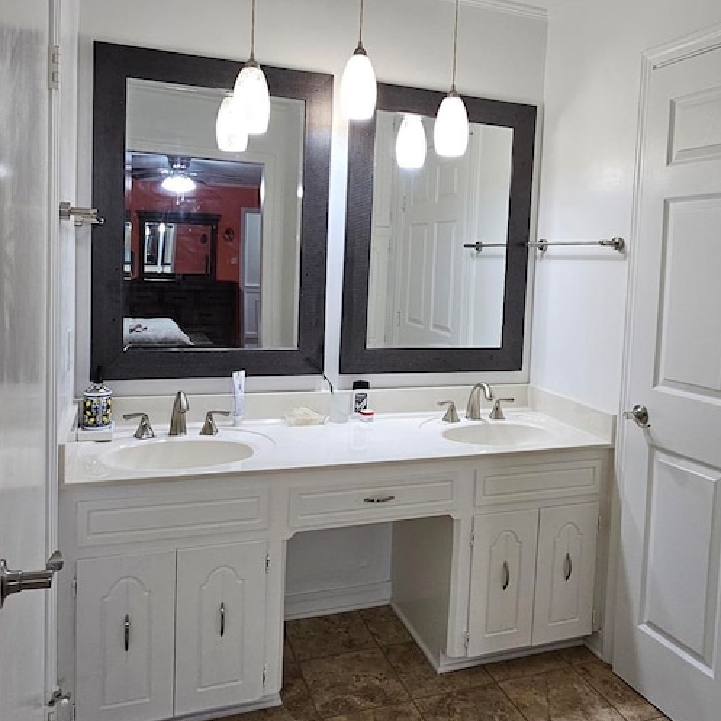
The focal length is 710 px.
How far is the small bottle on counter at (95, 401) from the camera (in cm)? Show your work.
Opposite edges: (96, 371), (96, 440)
Physical size ≈ 21.7 cm
Size in the image = 440 - 371 = 69 px
Depth = focal length · physical size / size in the image = 710 · 21.7 / 69 = 223.3 cm
